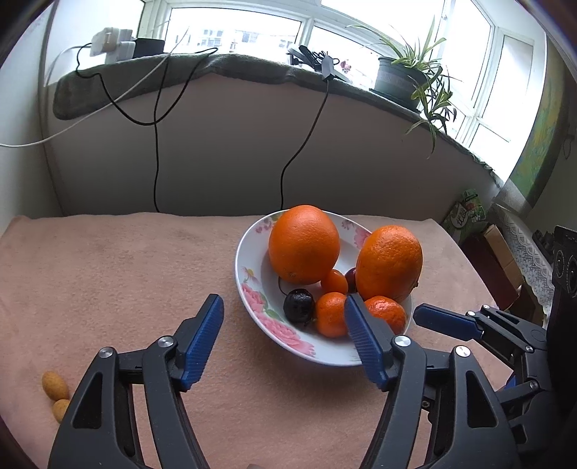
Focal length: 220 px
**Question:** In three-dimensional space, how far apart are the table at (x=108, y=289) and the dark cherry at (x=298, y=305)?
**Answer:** About 175 millimeters.

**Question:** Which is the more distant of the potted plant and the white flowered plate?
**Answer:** The potted plant.

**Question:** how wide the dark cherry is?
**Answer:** About 26 millimeters.

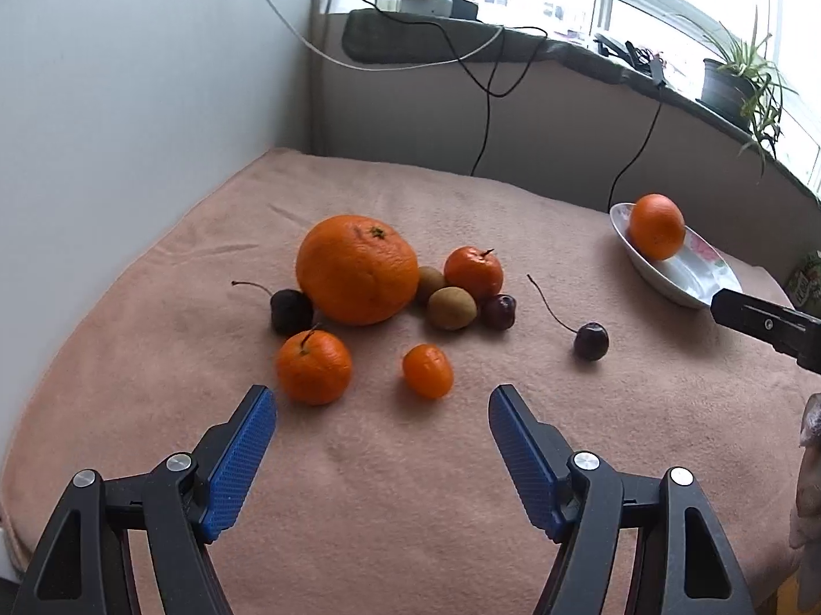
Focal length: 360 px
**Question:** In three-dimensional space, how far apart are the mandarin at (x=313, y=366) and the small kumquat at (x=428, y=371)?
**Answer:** About 56 millimeters.

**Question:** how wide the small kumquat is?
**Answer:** About 25 millimeters.

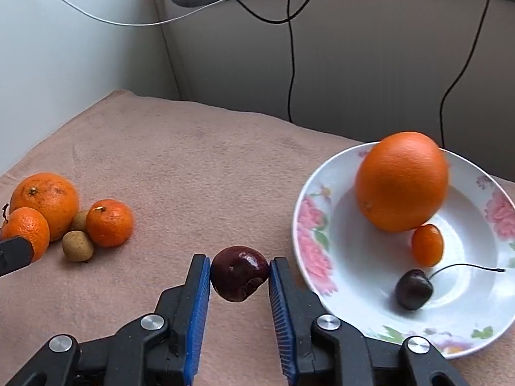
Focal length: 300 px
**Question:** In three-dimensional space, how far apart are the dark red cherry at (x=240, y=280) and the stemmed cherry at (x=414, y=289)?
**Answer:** About 112 millimeters.

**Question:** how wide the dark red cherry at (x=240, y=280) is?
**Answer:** About 23 millimeters.

